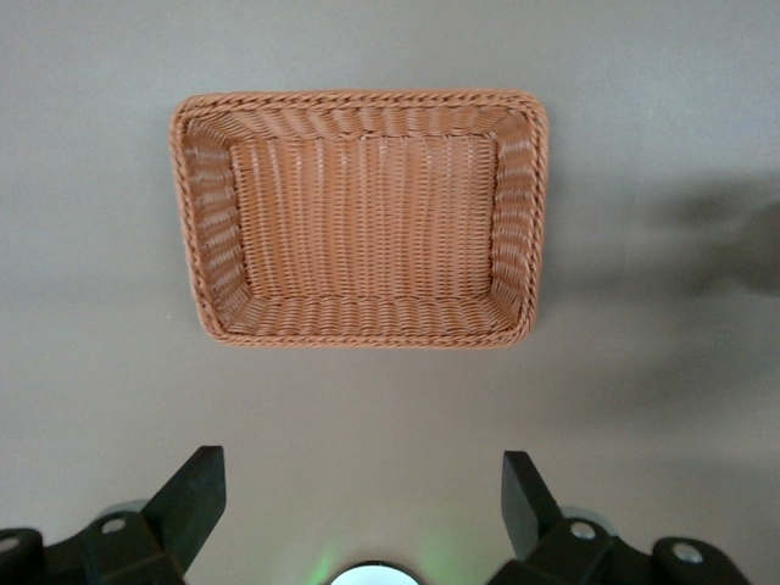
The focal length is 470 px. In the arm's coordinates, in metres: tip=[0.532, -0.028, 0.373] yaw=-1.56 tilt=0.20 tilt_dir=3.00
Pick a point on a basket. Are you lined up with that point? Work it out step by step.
Basket: pixel (195, 244)
Going straight down, the gripper lands at: (394, 258)
Gap right in the picture ≈ -0.194 m
Gap up in the picture ≈ 0.028 m
Picture right, in the arm's axes = (cos(yaw), sin(yaw)) = (cos(-1.56), sin(-1.56)) = (0.011, -1.000)
Picture up, in the arm's axes = (-sin(yaw), cos(yaw)) = (1.000, 0.011)
Move = gap right × picture right + gap up × picture up = -0.194 × (0.011, -1.000) + 0.028 × (1.000, 0.011) = (0.026, 0.194) m
Target = tip + move = (0.532, -0.028) + (0.026, 0.194) = (0.558, 0.166) m
Distance to move = √(0.026² + 0.194²) = 0.196 m
Lined up (within 0.02 m)? 0.196 ≥ 0.02, so no
